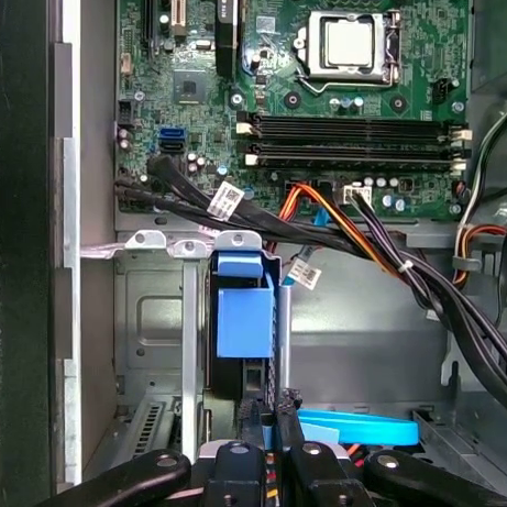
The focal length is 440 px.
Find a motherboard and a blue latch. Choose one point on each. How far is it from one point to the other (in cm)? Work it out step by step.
Motherboard: at (271, 84), depth ~ 30.1 cm
Blue latch: at (364, 429), depth ~ 18.8 cm
Offset across the image ~ 19.5 cm
Depth offset = 30.1 - 18.8 = 11.3 cm
Total distance = sqrt(offset across the image**2 + depth offset**2) = sqrt(19.5**2 + 11.3**2) = 22.5 cm
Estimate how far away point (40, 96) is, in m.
0.139
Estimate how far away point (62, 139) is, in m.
0.146
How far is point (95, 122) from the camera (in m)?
0.241
